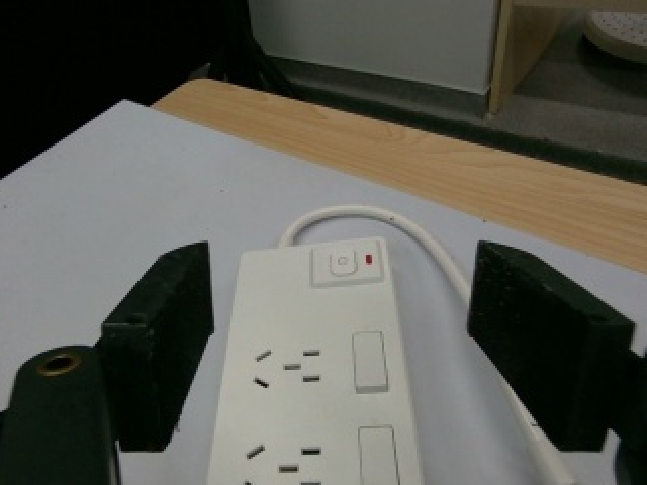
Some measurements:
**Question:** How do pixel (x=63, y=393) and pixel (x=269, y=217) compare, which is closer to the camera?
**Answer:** Pixel (x=63, y=393).

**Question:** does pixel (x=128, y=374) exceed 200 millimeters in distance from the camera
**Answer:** No.

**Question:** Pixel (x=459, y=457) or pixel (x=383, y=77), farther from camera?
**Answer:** Pixel (x=383, y=77).

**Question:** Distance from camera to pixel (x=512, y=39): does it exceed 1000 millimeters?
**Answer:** Yes.

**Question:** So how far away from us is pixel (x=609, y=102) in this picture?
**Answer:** 1347 millimeters.

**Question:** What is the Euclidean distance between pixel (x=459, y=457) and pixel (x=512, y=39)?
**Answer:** 1345 millimeters.

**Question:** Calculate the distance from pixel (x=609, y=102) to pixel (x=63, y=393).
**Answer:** 1627 millimeters.

